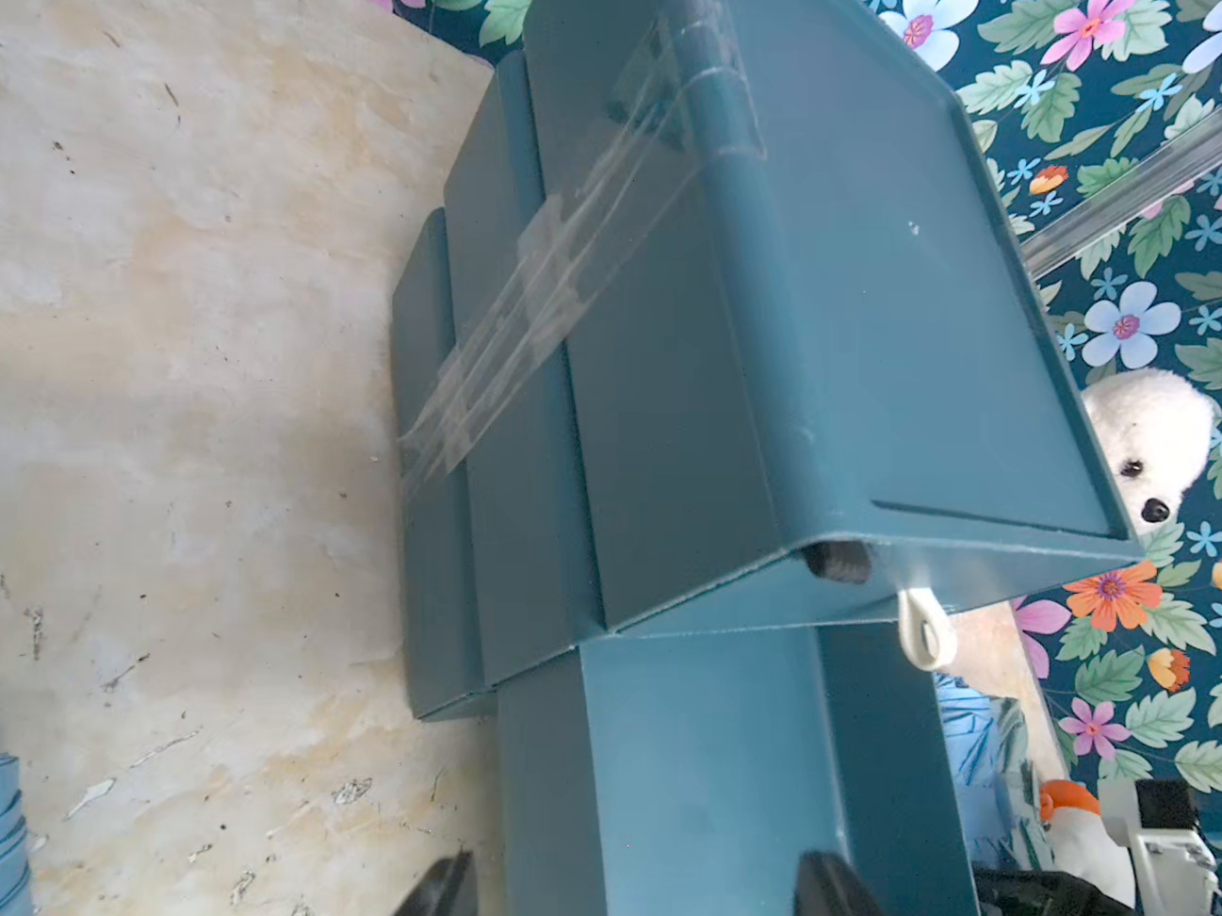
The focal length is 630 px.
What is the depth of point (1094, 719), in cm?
70.3
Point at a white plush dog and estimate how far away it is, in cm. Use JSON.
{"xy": [1152, 417], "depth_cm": 49.8}
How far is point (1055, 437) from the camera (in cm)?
21.9
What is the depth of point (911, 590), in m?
0.192
